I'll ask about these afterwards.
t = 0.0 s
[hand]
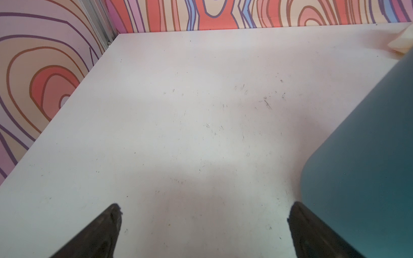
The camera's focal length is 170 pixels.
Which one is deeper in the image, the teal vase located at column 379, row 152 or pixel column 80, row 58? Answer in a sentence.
In terms of distance to the camera, between pixel column 80, row 58 and the teal vase located at column 379, row 152 the larger belongs to pixel column 80, row 58.

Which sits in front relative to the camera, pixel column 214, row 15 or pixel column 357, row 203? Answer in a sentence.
Of the two, pixel column 214, row 15 and pixel column 357, row 203, the one nearest the camera is pixel column 357, row 203.

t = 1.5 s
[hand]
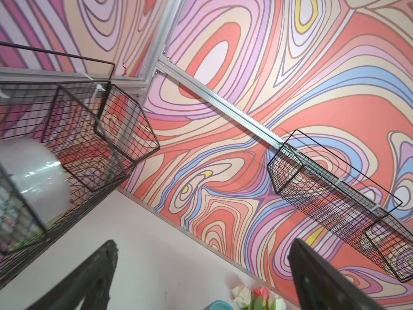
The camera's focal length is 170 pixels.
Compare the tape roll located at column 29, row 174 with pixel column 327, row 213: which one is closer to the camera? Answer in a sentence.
Looking at the tape roll located at column 29, row 174 and pixel column 327, row 213, what sits nearer the lens is the tape roll located at column 29, row 174.

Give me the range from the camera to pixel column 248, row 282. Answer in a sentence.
From the viewpoint of this photo, pixel column 248, row 282 is 0.653 meters away.

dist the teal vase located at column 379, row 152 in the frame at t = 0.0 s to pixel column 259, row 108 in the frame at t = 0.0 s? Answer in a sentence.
The Euclidean distance from the teal vase located at column 379, row 152 in the frame at t = 0.0 s to pixel column 259, row 108 in the frame at t = 0.0 s measures 0.148 meters.

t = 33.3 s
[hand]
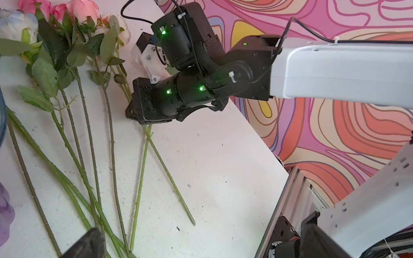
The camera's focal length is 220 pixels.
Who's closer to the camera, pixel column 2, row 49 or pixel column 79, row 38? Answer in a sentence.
Looking at pixel column 2, row 49 and pixel column 79, row 38, what sits nearer the lens is pixel column 2, row 49.

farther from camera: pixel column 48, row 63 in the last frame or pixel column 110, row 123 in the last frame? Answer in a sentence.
Comparing pixel column 110, row 123 in the last frame and pixel column 48, row 63 in the last frame, the more distant object is pixel column 110, row 123 in the last frame.

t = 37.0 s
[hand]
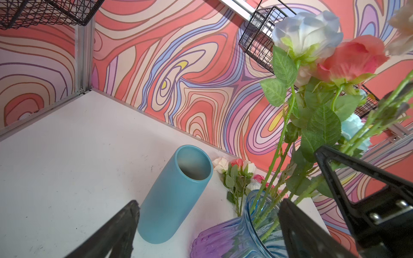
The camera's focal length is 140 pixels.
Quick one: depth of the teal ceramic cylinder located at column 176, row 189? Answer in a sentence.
By my estimate, the teal ceramic cylinder located at column 176, row 189 is 0.220 meters from the camera.

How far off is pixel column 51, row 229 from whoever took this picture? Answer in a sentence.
From where the picture was taken, pixel column 51, row 229 is about 0.258 meters away.

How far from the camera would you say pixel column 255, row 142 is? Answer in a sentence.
The scene depth at pixel column 255, row 142 is 0.681 meters.

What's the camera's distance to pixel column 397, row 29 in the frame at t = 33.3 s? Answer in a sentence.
The scene depth at pixel column 397, row 29 in the frame at t = 33.3 s is 0.465 meters.

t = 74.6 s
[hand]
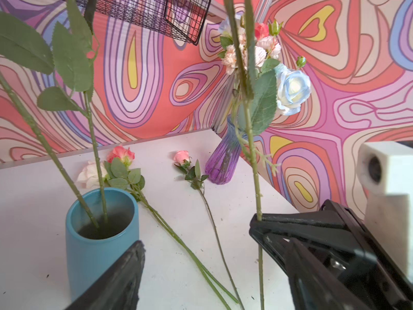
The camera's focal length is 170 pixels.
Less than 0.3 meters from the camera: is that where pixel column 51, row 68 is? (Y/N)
Y

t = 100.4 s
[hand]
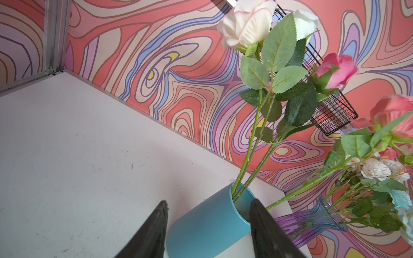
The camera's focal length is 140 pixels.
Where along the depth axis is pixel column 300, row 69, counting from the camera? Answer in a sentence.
The estimated depth of pixel column 300, row 69 from the camera is 0.201 meters.

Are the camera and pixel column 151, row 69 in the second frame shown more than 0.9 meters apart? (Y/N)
N

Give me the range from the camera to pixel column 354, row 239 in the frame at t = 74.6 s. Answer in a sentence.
The distance from the camera to pixel column 354, row 239 in the frame at t = 74.6 s is 0.134 meters.

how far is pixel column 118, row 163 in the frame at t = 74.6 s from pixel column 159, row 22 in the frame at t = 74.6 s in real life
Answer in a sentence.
Going straight from pixel column 159, row 22 in the frame at t = 74.6 s to pixel column 118, row 163 in the frame at t = 74.6 s covers 0.390 meters.

